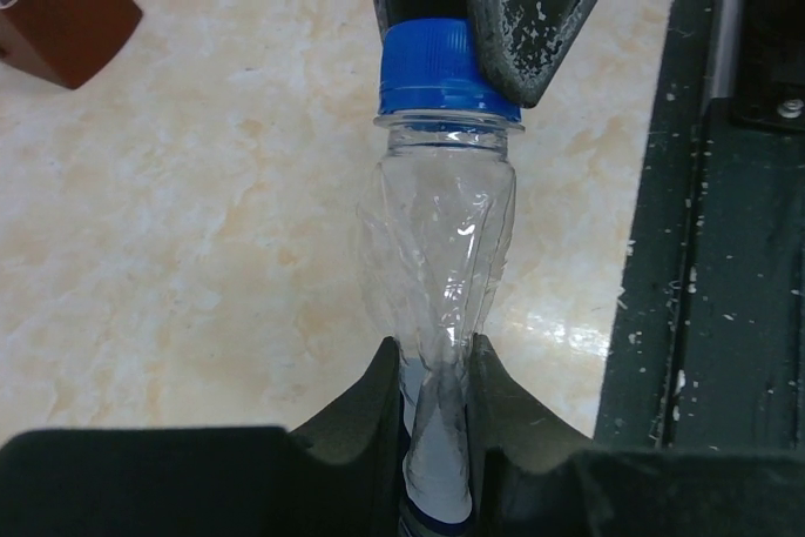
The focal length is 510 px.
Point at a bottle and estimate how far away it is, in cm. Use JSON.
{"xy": [435, 208], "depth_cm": 11.0}
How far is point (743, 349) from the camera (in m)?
0.287
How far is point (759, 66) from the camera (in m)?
0.350
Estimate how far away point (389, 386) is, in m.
0.106
